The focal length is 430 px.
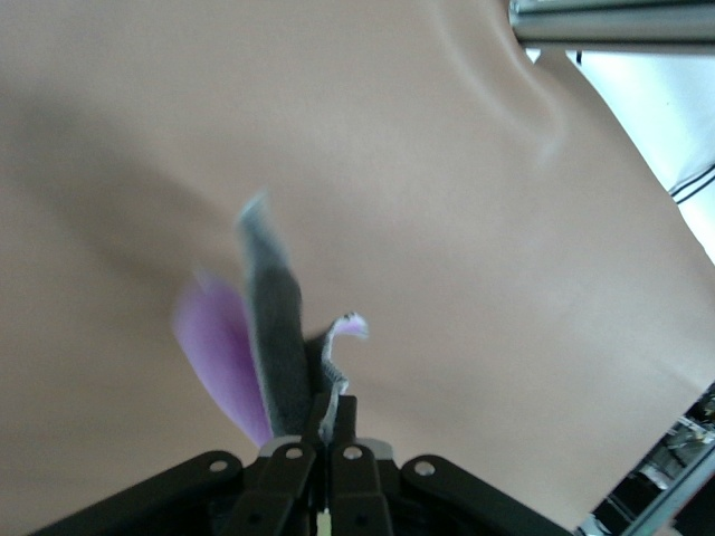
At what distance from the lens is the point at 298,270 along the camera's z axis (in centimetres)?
53.4

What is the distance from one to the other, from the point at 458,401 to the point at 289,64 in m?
0.61

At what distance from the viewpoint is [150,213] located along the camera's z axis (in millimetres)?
440

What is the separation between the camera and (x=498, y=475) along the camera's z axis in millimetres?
950

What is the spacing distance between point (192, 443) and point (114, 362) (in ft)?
0.54

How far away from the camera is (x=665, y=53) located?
1.244 feet

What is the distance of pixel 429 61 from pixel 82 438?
0.60 m

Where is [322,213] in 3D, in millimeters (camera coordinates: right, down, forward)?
(-46, -70, 514)

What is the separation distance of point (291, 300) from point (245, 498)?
7.20 inches

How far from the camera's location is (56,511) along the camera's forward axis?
21.15 inches

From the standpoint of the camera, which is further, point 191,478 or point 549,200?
point 549,200

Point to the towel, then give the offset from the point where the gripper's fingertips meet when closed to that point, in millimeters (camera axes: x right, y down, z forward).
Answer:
(240, 346), offset (-80, -6, 162)

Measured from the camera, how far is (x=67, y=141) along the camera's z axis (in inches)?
15.23

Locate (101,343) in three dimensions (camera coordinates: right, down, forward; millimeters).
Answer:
(-288, 78, 476)

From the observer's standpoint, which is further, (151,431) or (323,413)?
(151,431)

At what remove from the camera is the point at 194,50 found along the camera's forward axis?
0.40 meters

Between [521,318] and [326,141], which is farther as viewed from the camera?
[521,318]

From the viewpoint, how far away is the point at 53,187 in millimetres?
397
